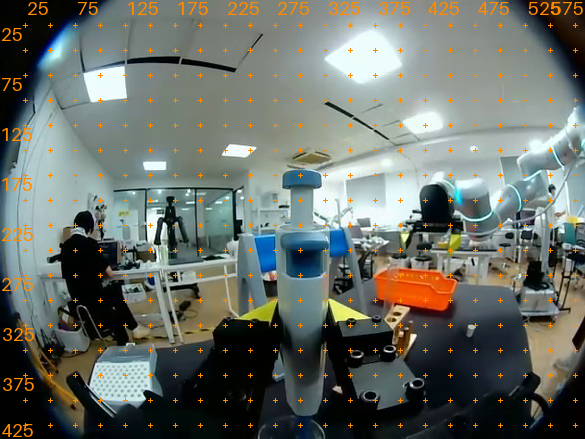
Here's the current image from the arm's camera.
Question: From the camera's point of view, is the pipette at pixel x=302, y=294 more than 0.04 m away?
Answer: Yes.

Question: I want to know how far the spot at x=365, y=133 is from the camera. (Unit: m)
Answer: Depth: 3.08 m.

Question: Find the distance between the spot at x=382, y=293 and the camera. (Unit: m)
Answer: Maybe 0.62 m.

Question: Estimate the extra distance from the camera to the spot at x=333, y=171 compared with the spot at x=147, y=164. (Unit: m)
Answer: My estimate is 1.90 m.

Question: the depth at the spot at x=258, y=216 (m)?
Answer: Approximately 4.79 m.

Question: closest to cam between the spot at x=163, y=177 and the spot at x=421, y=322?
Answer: It looks like the spot at x=421, y=322 is nearer.

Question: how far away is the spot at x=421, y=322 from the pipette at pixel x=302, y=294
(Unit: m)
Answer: Estimated: 0.52 m.

